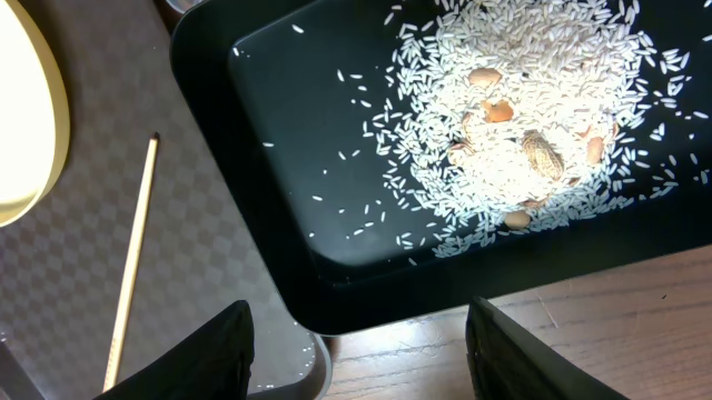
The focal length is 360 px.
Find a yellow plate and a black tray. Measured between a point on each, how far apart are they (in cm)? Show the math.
Yellow plate: pixel (33, 95), depth ≈ 24.0 cm
Black tray: pixel (352, 287), depth ≈ 24.1 cm
Offset in the image plane ≈ 24.9 cm
Depth offset = 24.1 − 24.0 = 0.1 cm
Distance = √(offset in the image plane² + depth offset²) = √(24.9² + 0.1²) = 24.9 cm
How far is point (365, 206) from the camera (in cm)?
22.5
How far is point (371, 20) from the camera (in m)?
0.194
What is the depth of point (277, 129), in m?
0.220
